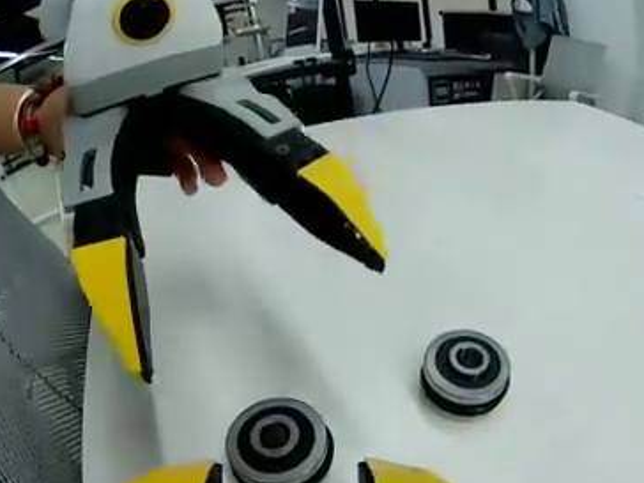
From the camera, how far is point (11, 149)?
20.8cm

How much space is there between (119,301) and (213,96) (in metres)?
0.105

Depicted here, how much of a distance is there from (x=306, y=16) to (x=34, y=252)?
0.688 m

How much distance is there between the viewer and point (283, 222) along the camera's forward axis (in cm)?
32.3

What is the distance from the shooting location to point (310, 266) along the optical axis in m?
0.261

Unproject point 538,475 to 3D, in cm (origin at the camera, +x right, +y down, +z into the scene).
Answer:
(9.4, 9.2, 11.5)

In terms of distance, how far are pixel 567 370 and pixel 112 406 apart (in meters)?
0.244

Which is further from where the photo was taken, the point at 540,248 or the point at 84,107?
the point at 540,248

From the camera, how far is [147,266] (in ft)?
0.935

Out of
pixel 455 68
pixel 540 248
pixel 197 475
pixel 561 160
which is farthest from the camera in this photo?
pixel 455 68

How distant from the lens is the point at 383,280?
23.9 centimetres

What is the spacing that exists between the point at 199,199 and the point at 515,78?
224.6cm

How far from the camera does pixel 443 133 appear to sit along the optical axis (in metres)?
0.529

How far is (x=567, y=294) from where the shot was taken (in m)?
0.208

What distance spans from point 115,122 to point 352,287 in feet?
0.542

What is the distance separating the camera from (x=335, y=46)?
68.9cm

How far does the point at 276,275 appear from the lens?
0.837 feet

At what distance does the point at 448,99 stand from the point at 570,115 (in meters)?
1.484

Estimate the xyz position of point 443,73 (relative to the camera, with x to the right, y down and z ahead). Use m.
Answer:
(0.714, -0.982, 1.951)

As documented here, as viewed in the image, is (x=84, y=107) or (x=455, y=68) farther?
(x=455, y=68)

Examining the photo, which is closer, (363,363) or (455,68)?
(363,363)

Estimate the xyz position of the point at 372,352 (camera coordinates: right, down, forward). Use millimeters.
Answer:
(27, 57, 187)

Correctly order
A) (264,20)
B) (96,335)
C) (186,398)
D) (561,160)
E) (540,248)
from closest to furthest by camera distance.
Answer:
(186,398)
(96,335)
(540,248)
(561,160)
(264,20)
